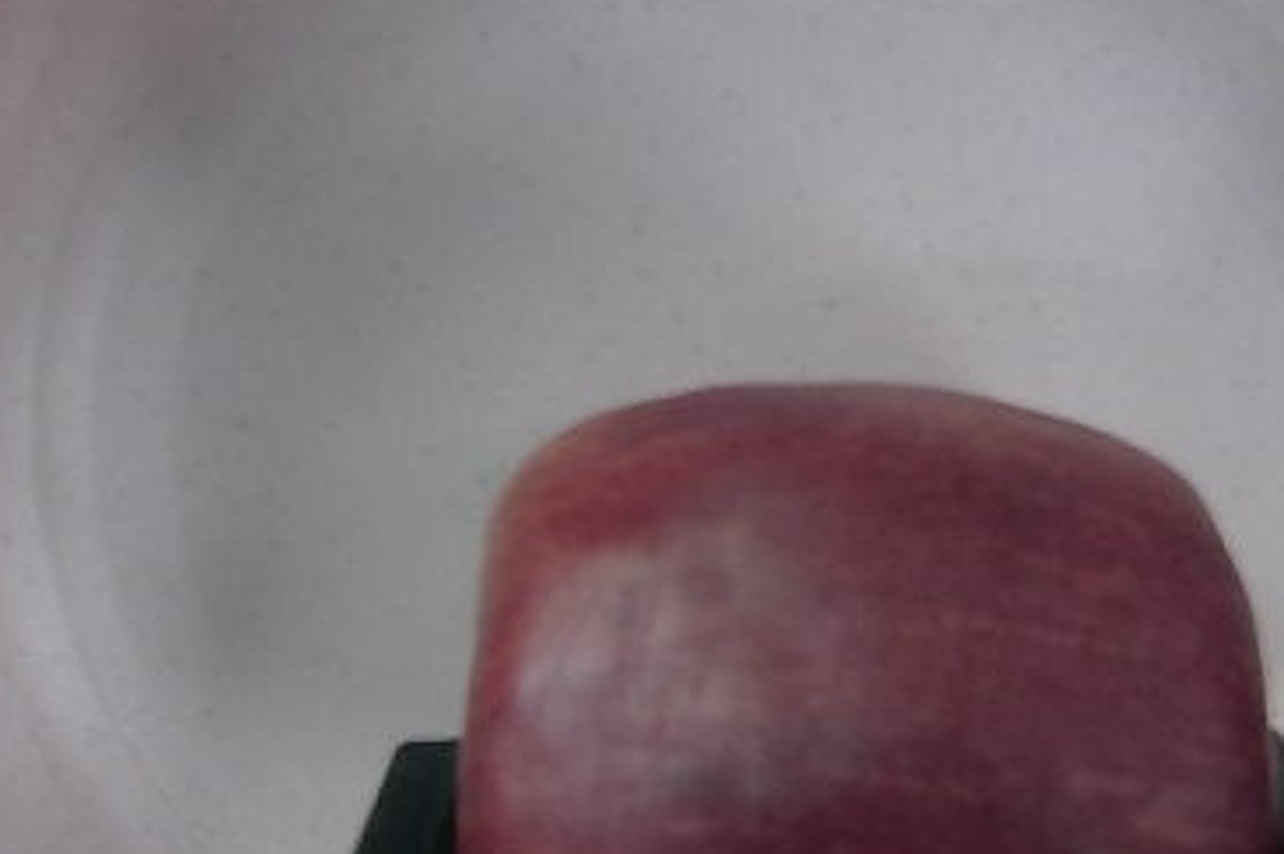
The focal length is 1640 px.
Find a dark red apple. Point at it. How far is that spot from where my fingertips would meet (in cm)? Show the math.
Where the fingertips would meet: pixel (835, 815), depth ≈ 15.9 cm
Dark red apple: pixel (865, 799), depth ≈ 11.3 cm
Forward = object depth - fingertip depth = 11.3 - 15.9 = -4.6 cm
Right of the fingertips ≈ -0.1 cm
Down from the fingertips ≈ -1.2 cm
Total distance = √(forward² + right² + down²) = √((-4.6)² + (-0.1)² + (-1.2)²) = 4.8 cm
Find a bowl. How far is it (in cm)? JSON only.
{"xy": [1096, 5], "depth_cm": 15.6}
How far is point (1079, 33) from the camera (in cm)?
15.8
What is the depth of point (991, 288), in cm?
17.0
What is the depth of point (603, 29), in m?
0.160
